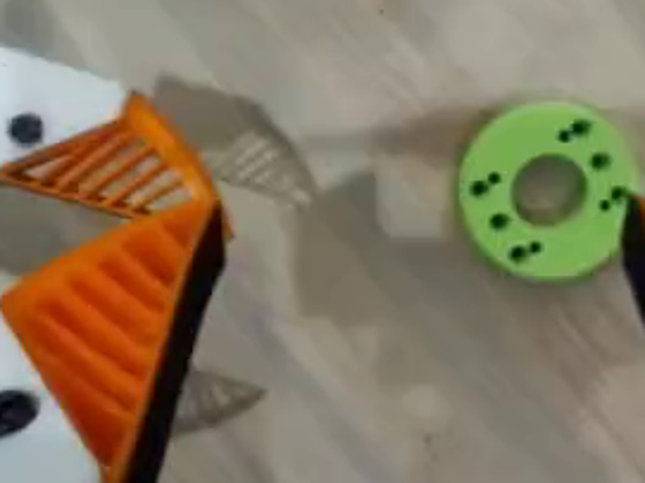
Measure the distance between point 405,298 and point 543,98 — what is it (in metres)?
0.125

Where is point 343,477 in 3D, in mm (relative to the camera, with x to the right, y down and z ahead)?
(12, 123, 469)

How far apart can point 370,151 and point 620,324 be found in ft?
0.517

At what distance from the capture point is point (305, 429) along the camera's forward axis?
18.45 inches

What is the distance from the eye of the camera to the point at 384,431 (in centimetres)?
46.4

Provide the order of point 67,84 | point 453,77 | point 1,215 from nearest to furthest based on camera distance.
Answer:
point 67,84 < point 453,77 < point 1,215

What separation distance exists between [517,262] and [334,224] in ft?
0.315

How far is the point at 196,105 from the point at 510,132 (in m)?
0.161

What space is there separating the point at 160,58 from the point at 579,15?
21.5cm

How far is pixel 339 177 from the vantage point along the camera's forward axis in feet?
1.473

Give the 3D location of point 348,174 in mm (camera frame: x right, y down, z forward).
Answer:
(14, -35, 448)

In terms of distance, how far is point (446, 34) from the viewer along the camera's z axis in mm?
432

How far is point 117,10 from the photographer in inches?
17.77

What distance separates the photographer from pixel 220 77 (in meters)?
0.449

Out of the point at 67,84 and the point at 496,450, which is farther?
the point at 496,450

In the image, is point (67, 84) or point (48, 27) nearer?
point (67, 84)

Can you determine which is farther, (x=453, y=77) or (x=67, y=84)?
(x=453, y=77)

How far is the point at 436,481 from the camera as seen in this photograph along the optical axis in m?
0.464

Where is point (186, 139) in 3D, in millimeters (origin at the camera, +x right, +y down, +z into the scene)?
(-69, -53, 455)

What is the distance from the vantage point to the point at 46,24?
0.457 metres

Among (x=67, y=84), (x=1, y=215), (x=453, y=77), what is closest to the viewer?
(x=67, y=84)

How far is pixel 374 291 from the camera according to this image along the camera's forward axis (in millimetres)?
455

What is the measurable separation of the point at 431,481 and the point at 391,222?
0.455 ft
